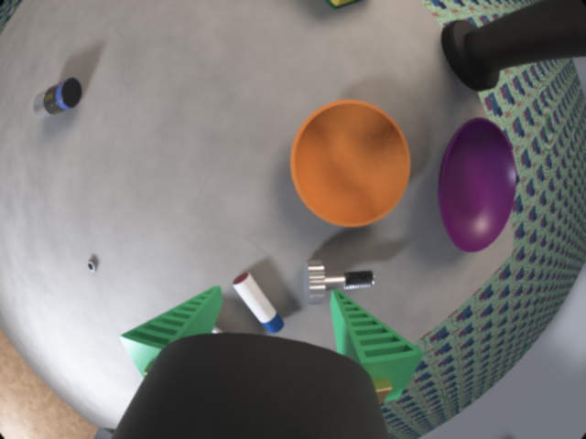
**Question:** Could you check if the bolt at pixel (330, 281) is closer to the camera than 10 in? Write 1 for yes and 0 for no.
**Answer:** 1

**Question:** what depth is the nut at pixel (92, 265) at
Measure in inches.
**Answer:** 7.2 in

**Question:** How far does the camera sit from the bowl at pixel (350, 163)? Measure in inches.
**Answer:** 7.0 in

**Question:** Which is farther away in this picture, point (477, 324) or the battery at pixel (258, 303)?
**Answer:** point (477, 324)

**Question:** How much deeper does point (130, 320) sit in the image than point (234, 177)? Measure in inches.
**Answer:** 1.1 in

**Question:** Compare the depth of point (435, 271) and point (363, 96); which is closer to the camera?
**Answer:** point (363, 96)

